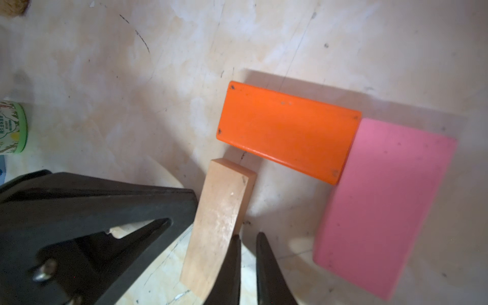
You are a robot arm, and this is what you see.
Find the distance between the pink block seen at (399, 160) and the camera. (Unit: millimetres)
60

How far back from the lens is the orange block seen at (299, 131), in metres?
0.07

